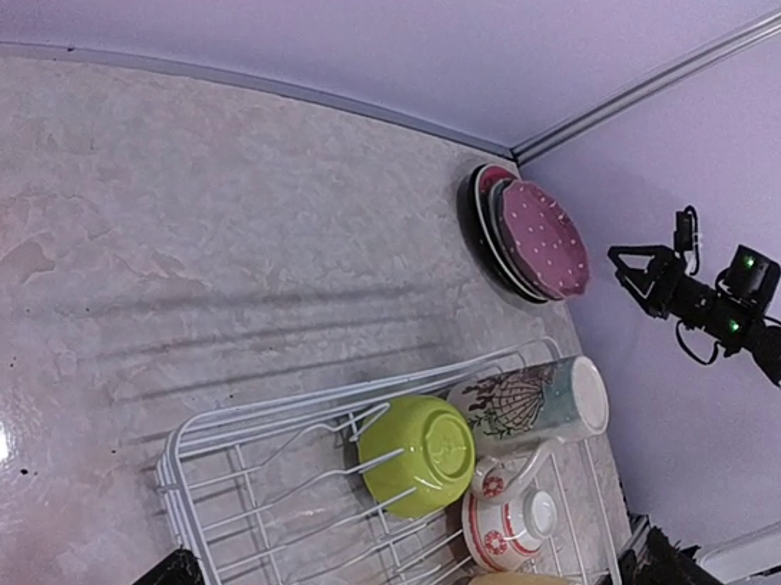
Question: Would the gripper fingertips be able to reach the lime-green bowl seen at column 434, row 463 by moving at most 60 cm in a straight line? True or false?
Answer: True

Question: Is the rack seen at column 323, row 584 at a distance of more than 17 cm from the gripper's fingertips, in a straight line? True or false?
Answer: True

